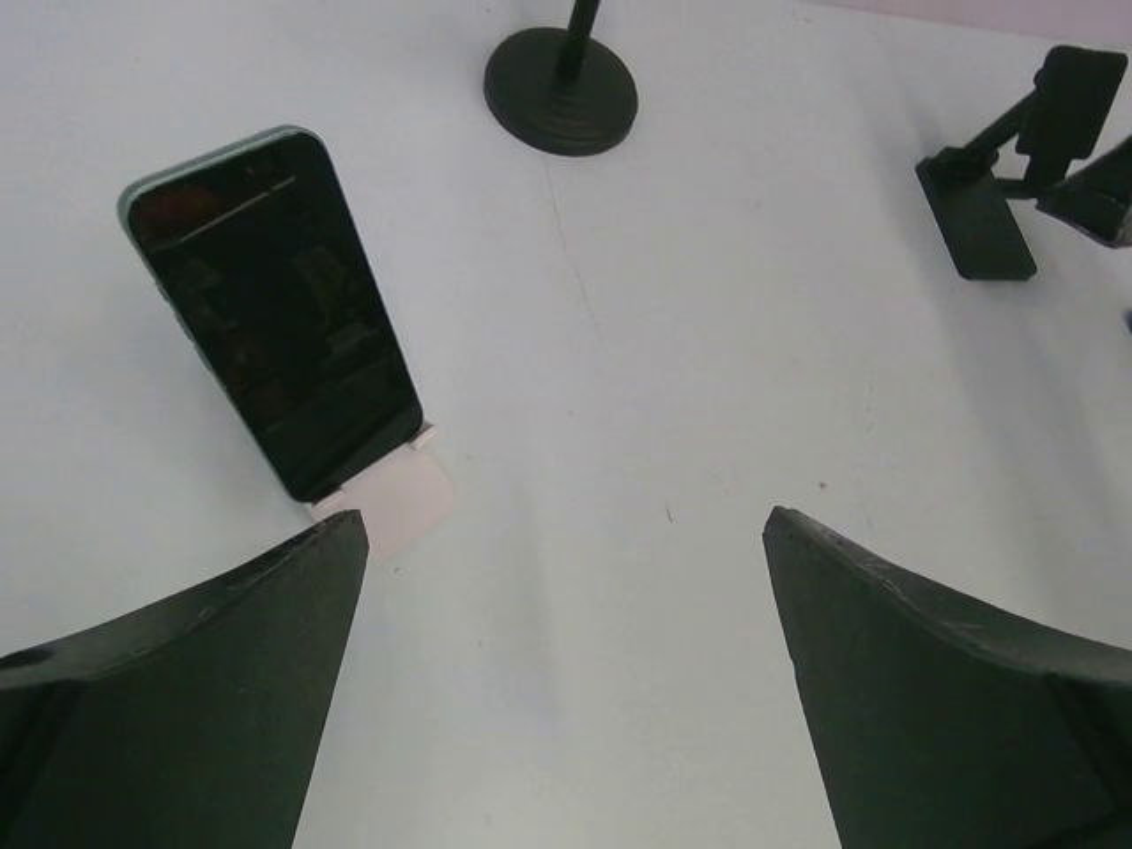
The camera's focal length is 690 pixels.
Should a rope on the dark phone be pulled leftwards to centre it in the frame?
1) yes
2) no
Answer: 2) no
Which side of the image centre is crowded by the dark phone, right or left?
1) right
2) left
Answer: 2) left
